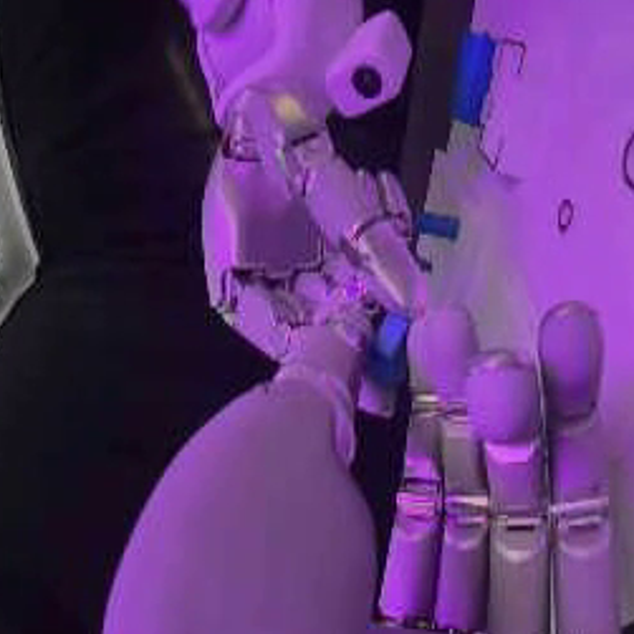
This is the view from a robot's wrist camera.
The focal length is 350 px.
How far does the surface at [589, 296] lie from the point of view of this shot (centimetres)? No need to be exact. 12 centimetres.
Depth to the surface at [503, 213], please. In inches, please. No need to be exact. 8 inches.
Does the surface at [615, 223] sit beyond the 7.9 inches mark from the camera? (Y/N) N.
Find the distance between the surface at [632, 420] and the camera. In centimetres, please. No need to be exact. 9 centimetres.
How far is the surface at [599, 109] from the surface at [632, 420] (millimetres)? 108 millimetres.
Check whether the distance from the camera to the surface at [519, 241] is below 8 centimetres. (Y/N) N.
